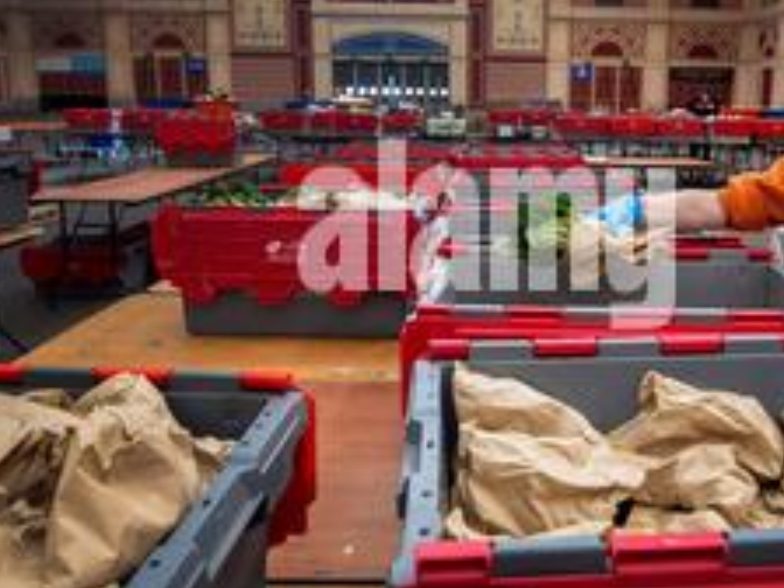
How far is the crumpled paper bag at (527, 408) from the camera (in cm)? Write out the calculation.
Opposite edges: (454, 412), (601, 435)
Real size ≈ 25.3 cm
Apparent size = √((601 - 454)² + (435 - 412)²) = 149 px
Focal length ≈ 920 px
Distance = focal length · real size / apparent size = 920 · 25.3 / 149 = 156.2 cm
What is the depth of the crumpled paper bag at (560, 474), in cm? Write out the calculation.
Opposite edges: (457, 458), (643, 479)
Real size ≈ 28.1 cm
Apparent size = √((643 - 457)² + (479 - 458)²) = 187 px
Distance = focal length · real size / apparent size = 920 · 28.1 / 187 = 138.2 cm
